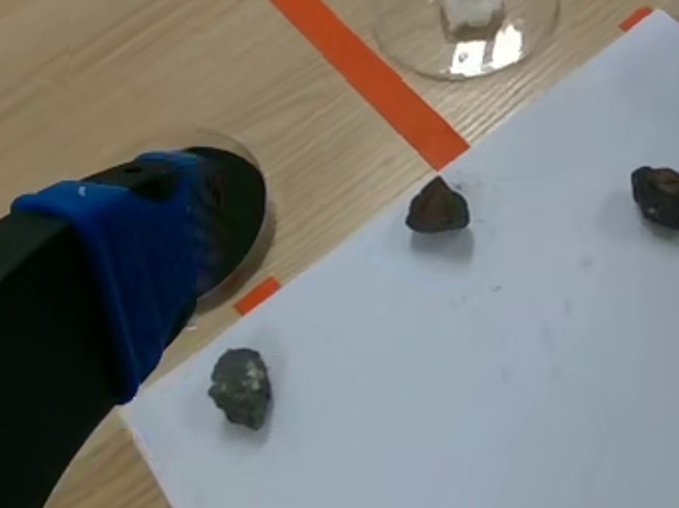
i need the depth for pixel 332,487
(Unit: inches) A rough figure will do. Roughly 11 in.
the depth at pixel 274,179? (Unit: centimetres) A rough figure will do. 35 cm or so.
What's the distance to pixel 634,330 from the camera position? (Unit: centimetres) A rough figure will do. About 28 cm from the camera.
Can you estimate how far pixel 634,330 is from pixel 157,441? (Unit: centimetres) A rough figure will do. It comes to 18 cm.
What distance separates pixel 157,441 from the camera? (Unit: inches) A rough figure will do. Pixel 157,441 sits about 12 in away.
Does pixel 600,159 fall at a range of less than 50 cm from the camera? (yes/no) yes
